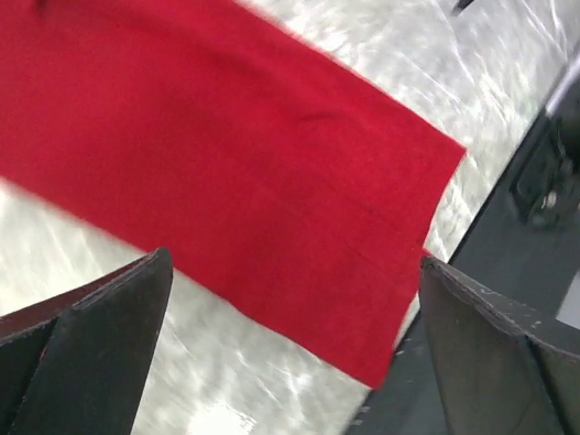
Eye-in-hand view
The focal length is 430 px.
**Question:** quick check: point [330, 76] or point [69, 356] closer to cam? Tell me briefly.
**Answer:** Point [69, 356].

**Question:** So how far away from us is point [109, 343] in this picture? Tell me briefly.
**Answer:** Somewhere near 107 mm.

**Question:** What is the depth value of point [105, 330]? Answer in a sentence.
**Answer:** Point [105, 330] sits about 105 mm away.

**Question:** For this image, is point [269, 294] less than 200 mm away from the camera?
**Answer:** no

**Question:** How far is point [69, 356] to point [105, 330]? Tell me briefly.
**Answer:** Around 14 mm.

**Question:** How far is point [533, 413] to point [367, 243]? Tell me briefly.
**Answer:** Best guess: 287 mm.

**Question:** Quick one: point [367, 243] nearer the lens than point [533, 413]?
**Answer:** no

